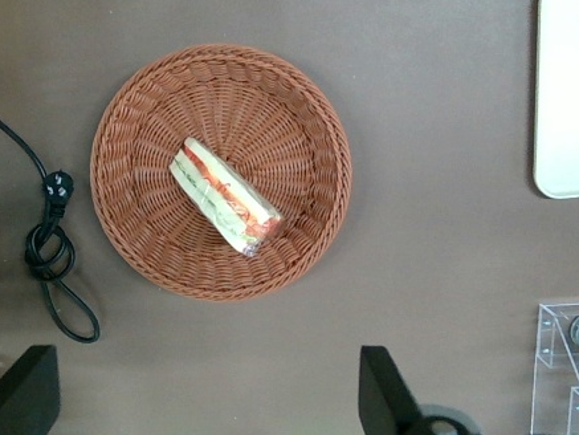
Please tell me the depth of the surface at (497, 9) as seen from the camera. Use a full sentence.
Seen from the camera, the surface at (497, 9) lies at a depth of 60.1 cm.
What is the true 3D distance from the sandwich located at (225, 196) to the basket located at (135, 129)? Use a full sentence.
As the crow flies, the sandwich located at (225, 196) to the basket located at (135, 129) is 14.7 cm.
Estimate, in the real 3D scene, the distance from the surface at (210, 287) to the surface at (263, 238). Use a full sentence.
The segment joining the surface at (210, 287) and the surface at (263, 238) has a length of 12.6 cm.
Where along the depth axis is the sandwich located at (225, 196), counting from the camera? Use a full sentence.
The sandwich located at (225, 196) has a depth from the camera of 53.6 cm.
